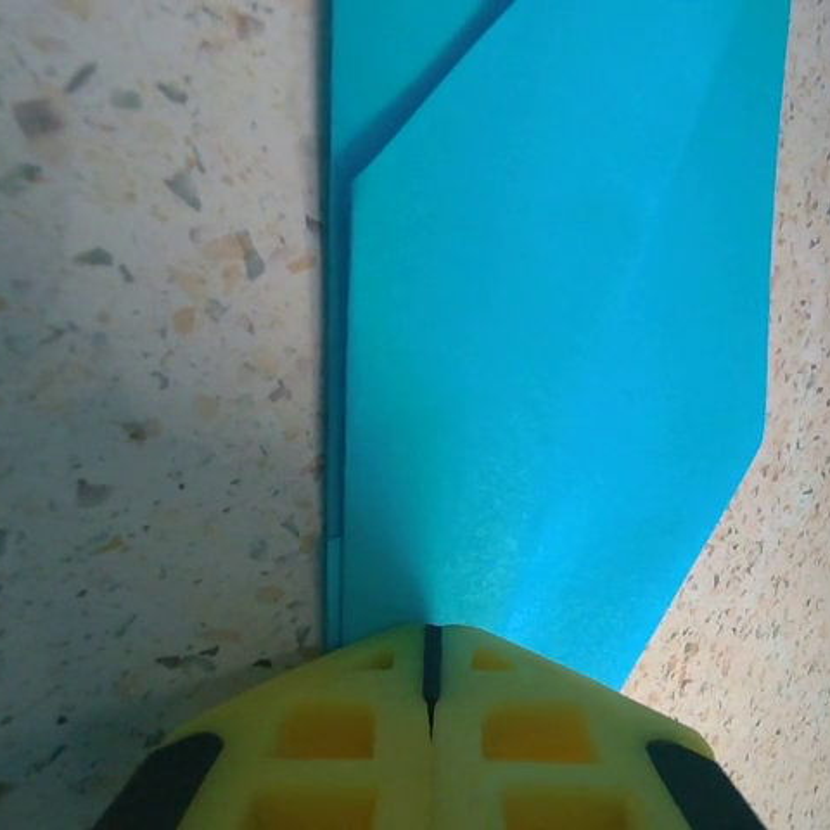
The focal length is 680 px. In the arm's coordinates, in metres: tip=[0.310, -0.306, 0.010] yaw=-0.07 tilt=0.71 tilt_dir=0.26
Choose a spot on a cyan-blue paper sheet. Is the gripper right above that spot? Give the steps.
Cyan-blue paper sheet: pixel (552, 168)
Spot straight below the gripper: (421, 652)
Gap right in the picture ≈ 0.022 m
Gap up in the picture ≈ 0.066 m
Picture right, in the arm's axes = (cos(yaw), sin(yaw)) = (cos(-0.07), sin(-0.07)) = (0.998, -0.070)
Picture up, in the arm's axes = (-sin(yaw), cos(yaw)) = (0.070, 0.998)
Move = gap right × picture right + gap up × picture up = 0.022 × (0.998, -0.070) + 0.066 × (0.070, 0.998) = (0.027, 0.064) m
New position = tip + move = (0.310, -0.306) + (0.027, 0.064) = (0.337, -0.242) m
Distance to move = √(0.027² + 0.064²) = 0.069 m
Lined up (within 0.02 m)? 0.069 ≥ 0.02, so no
